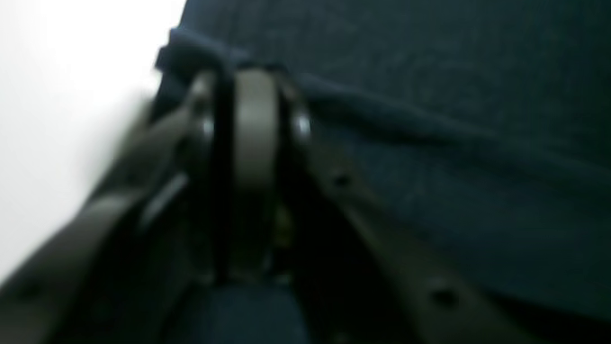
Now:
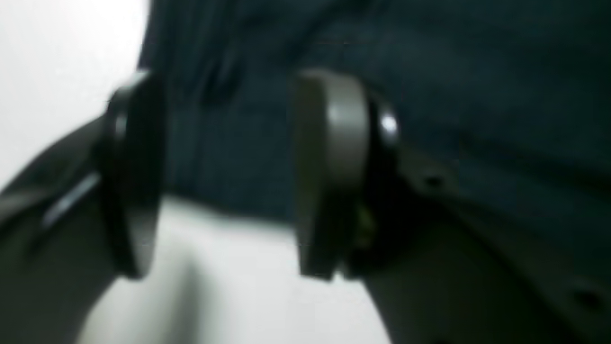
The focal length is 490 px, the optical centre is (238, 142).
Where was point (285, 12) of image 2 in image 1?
hidden
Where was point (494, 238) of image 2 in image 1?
on the gripper
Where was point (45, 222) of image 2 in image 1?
on the gripper
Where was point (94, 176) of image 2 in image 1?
on the gripper
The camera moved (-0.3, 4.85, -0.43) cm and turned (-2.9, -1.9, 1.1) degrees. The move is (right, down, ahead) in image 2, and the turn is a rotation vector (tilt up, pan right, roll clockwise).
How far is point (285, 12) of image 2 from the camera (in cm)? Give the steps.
In image 1: hidden, so can't triangulate
Depth ≈ 19.7 cm
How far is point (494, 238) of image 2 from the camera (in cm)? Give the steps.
In image 1: it moves with the camera, so can't triangulate
Depth ≈ 6.6 cm
